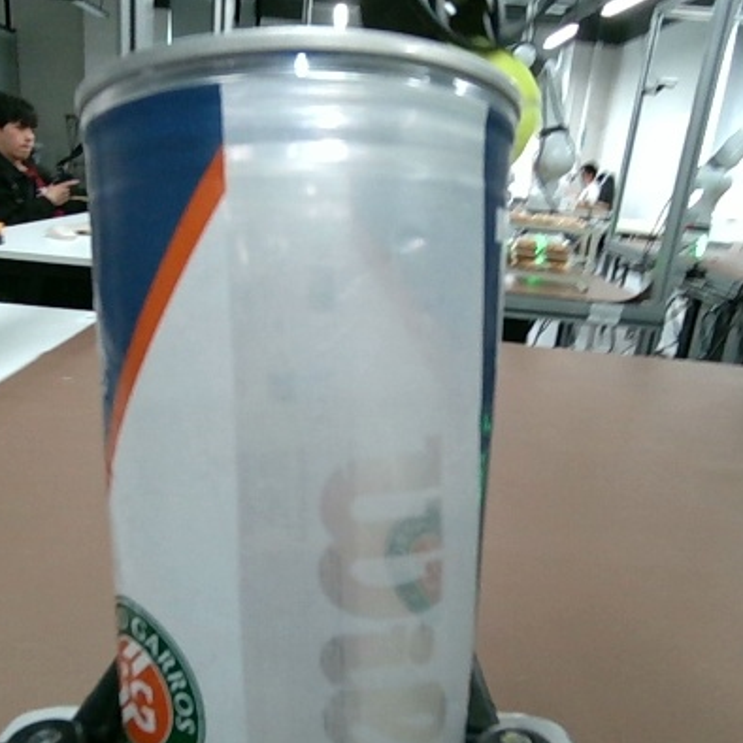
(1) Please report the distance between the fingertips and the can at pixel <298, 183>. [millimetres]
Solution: 117
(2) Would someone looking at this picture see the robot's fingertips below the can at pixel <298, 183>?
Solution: yes
